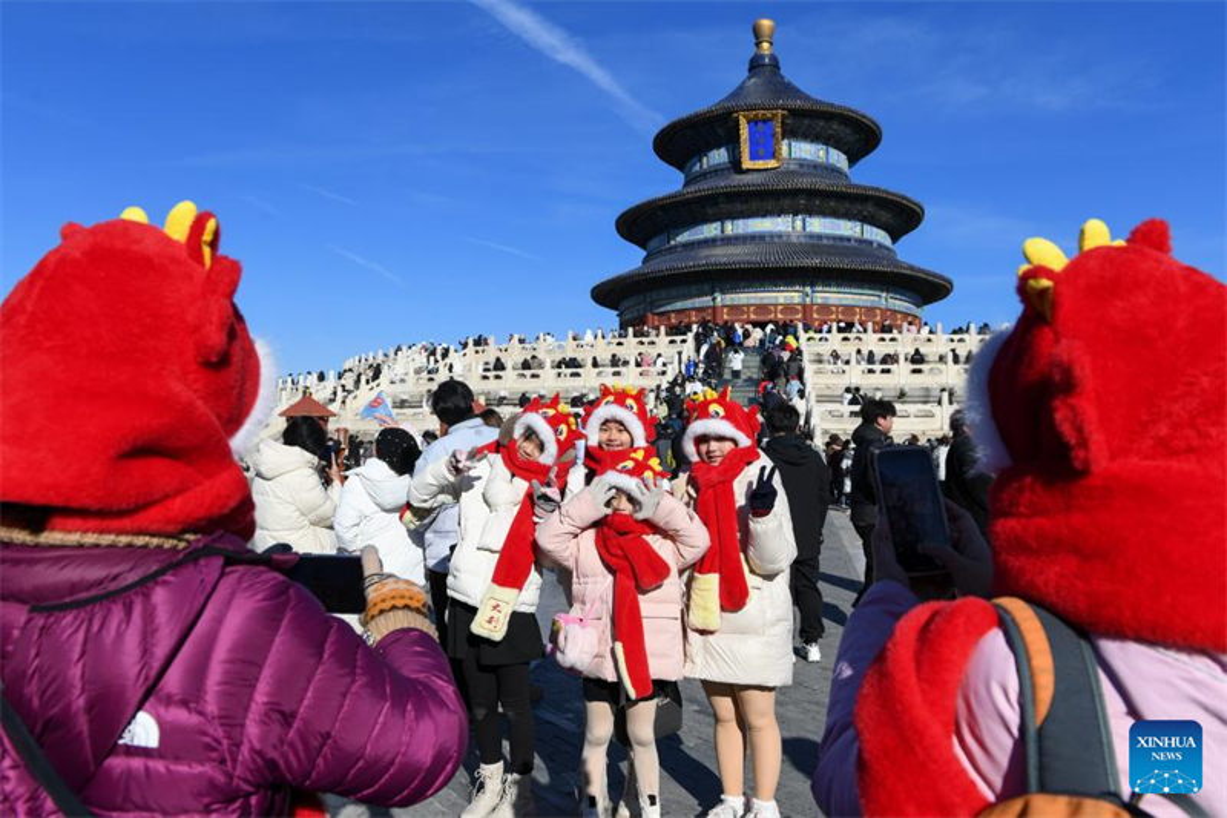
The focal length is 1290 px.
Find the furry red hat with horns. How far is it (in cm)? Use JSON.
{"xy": [718, 421], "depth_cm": 424.6}
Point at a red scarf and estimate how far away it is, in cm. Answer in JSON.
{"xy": [626, 594], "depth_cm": 397.9}
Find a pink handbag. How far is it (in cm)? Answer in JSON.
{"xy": [575, 637], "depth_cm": 400.0}
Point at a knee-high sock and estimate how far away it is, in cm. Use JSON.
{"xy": [644, 746], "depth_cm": 402.9}
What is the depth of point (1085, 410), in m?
2.13
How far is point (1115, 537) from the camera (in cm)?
214.6
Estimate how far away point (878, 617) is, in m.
2.48
